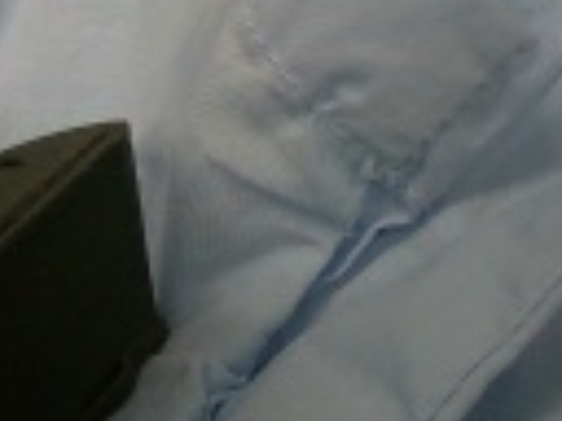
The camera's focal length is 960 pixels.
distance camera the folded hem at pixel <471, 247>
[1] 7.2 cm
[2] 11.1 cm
[2] 11.1 cm
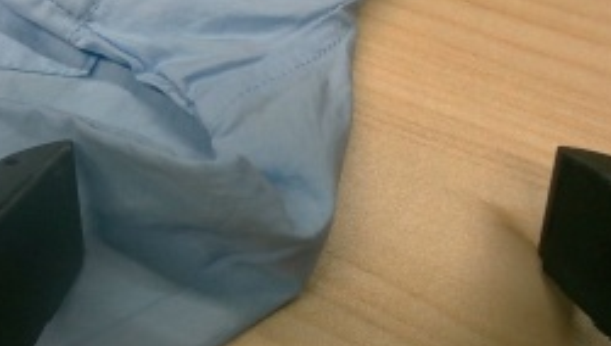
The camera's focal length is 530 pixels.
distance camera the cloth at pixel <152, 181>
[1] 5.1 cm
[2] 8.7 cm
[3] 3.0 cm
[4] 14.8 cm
[2] 8.7 cm
